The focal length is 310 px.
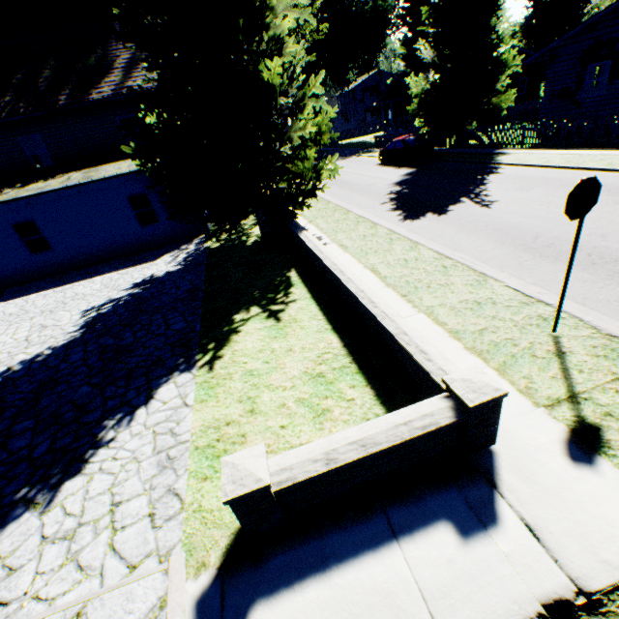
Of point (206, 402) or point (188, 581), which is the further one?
point (206, 402)

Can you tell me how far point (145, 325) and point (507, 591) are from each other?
8466mm

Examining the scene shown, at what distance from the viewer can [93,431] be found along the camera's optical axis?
17.0 feet

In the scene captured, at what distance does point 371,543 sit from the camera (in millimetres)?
2996

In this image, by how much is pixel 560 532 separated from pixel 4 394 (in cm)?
972

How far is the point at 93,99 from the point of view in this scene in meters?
16.2

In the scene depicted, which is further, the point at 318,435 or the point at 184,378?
the point at 184,378

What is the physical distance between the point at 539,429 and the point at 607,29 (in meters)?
24.3

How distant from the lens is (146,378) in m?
6.18

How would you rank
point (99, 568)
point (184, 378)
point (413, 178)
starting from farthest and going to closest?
point (413, 178) → point (184, 378) → point (99, 568)

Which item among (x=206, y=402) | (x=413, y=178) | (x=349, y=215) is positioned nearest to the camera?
(x=206, y=402)

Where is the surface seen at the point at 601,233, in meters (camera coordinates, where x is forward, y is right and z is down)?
(7.62, 7.18, -1.87)

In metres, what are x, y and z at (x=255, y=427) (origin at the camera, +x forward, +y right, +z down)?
(4.61, -0.80, 1.75)

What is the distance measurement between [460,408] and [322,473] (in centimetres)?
158

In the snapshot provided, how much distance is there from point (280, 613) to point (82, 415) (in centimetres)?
489

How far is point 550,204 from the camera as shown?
992cm

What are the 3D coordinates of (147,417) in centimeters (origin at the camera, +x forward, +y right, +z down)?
(523, -274, 182)

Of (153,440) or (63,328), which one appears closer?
(153,440)

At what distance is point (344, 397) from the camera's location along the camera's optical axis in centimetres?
477

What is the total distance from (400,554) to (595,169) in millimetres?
15810

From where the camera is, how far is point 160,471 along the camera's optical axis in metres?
4.27

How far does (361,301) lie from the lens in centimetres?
559

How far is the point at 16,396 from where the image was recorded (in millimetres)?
6562
